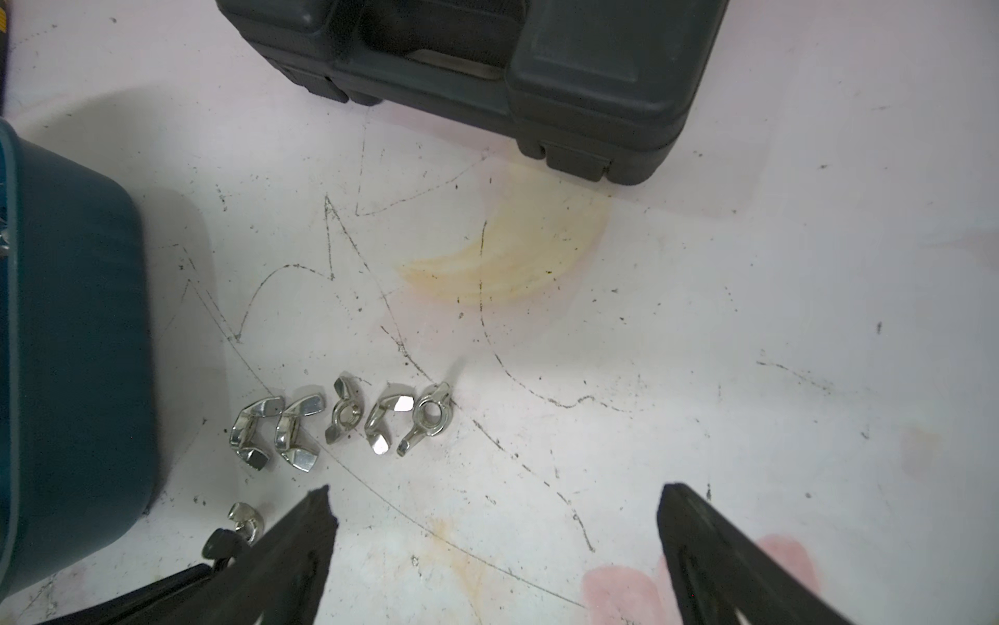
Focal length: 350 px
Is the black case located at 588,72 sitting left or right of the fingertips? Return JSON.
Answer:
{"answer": "right"}
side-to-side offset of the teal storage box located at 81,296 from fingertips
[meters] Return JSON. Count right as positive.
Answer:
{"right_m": -0.23}
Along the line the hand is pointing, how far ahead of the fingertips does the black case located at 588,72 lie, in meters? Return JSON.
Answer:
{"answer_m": 0.09}
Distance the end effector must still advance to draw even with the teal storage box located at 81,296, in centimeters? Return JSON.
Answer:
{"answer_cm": 11}
